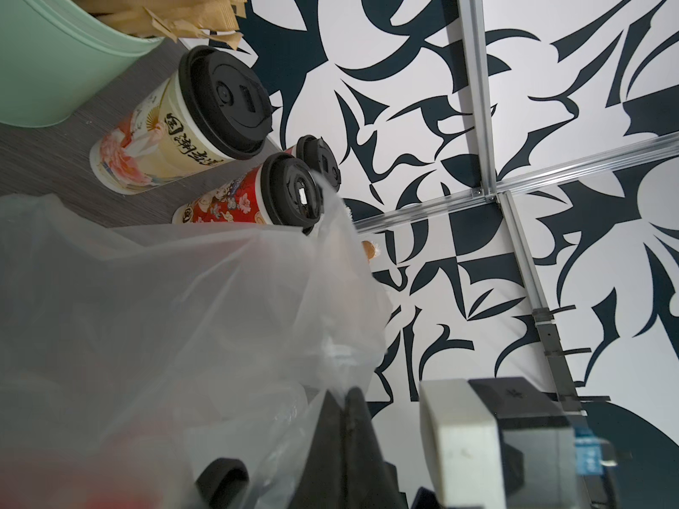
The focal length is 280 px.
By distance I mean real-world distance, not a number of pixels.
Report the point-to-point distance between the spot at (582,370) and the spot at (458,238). about 14.9 inches
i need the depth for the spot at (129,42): about 7.4 inches
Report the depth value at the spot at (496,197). about 30.7 inches
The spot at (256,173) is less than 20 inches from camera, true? yes
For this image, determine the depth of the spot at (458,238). about 31.6 inches
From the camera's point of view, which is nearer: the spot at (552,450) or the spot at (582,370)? the spot at (552,450)
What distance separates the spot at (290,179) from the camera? about 11.3 inches
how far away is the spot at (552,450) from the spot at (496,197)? about 31.5 inches
